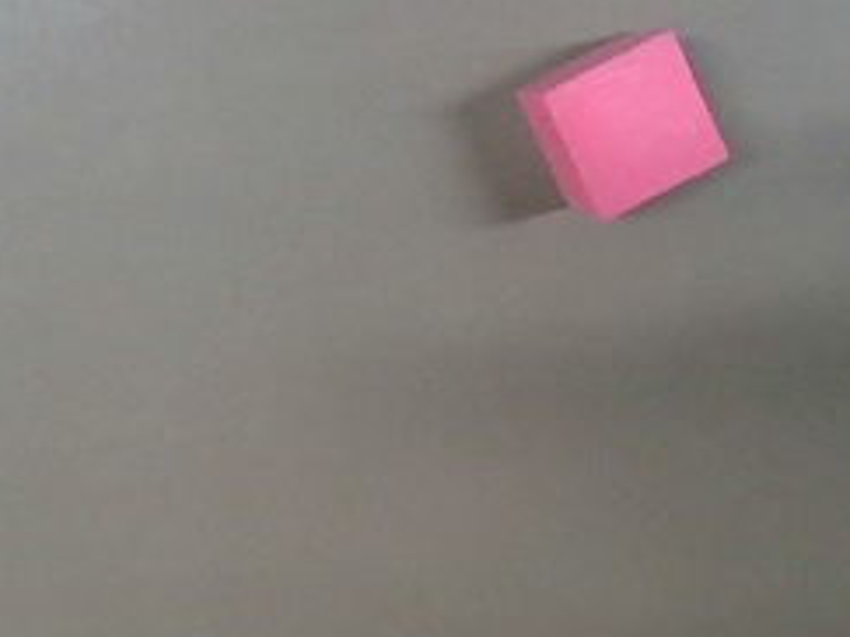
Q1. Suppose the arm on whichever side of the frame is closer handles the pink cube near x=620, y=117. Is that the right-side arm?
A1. yes

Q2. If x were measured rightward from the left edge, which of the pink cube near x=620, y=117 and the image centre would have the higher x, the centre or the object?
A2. the object

